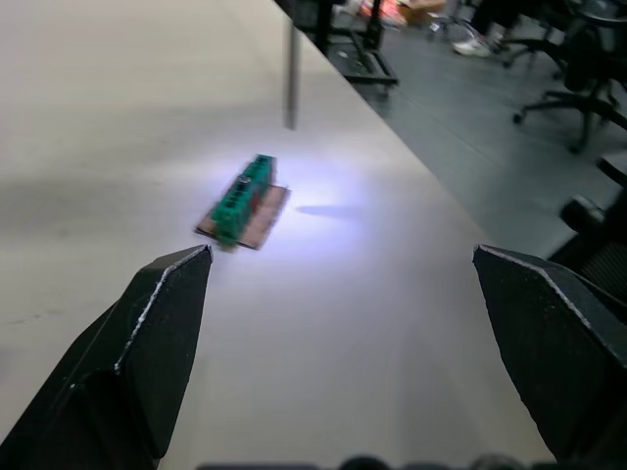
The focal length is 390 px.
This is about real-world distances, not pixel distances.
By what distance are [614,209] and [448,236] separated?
0.273 feet

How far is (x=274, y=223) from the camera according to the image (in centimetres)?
17.1

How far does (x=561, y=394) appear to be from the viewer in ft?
0.22

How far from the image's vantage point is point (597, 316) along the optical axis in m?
0.06

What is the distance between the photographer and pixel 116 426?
0.06 metres

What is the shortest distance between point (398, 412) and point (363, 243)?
2.86 inches

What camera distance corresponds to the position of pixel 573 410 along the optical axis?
64 millimetres

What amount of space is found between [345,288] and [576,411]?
0.09 meters

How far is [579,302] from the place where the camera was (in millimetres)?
67

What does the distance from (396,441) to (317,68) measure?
0.29 m

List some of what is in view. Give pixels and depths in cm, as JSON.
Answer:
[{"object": "small green block", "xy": [240, 200], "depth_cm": 15.4}]

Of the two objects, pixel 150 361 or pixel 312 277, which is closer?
pixel 150 361

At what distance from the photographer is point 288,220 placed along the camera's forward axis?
175mm

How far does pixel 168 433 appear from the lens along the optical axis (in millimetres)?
72

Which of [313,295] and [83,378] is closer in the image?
[83,378]

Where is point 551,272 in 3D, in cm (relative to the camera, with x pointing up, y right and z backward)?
(-0.8, 4.7, -7.5)

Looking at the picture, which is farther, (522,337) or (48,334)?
(48,334)

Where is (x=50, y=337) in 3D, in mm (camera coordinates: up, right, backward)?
(-34, -84, -124)
